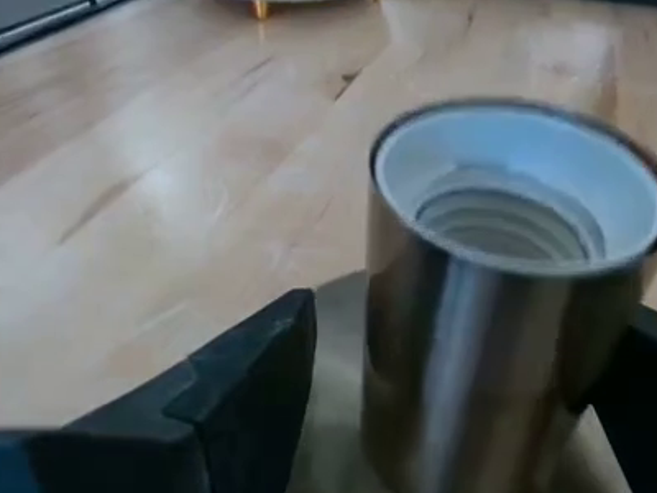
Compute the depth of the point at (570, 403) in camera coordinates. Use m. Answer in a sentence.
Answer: Measured from the camera, the point at (570, 403) is 0.078 m away.
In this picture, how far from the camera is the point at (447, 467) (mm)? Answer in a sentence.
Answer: Measured from the camera, the point at (447, 467) is 90 mm away.
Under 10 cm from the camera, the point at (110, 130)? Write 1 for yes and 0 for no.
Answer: 0
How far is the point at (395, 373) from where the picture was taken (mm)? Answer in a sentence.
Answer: The point at (395, 373) lies at roughly 85 mm from the camera.
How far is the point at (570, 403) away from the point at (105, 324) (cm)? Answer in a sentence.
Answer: Measured in 3D, the distance from the point at (570, 403) to the point at (105, 324) is 12.4 cm.
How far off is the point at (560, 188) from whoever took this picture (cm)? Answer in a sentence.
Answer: The point at (560, 188) appears at a camera distance of 8.1 cm.
